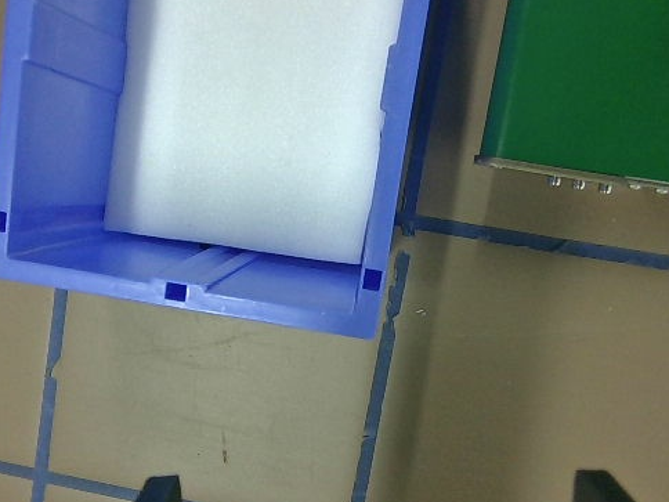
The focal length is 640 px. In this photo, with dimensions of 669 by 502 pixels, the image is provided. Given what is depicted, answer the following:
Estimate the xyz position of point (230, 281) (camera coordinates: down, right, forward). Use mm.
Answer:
(17, -57, 347)

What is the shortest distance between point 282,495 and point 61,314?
21.2 centimetres

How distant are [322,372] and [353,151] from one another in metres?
0.160

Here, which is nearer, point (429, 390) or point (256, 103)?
point (256, 103)

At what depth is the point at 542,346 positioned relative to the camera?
441 mm

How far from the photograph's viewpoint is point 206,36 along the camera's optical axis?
40.6cm

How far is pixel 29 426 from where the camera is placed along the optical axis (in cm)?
48.6

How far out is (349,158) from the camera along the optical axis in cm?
40.6

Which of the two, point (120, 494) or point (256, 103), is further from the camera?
point (120, 494)

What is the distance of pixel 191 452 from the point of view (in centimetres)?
47.5

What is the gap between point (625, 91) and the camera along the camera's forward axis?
350 millimetres

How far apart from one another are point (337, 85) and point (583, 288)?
8.37 inches

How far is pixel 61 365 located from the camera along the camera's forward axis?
0.477m

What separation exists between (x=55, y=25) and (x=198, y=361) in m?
0.244

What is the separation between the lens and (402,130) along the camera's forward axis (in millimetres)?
303

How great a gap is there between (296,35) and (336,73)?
0.114ft

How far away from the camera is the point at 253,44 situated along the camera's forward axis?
1.326 feet

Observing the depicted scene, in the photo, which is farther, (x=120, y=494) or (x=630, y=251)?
(x=120, y=494)

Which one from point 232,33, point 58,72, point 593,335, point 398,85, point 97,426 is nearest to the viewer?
point 398,85

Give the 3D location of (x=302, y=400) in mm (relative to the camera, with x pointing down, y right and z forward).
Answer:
(108, -24, 462)

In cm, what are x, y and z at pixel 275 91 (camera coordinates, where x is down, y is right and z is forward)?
(-10.1, -3.7, 40.6)

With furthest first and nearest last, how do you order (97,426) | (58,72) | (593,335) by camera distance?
(97,426) > (593,335) > (58,72)

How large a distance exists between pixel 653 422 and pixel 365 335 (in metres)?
0.246
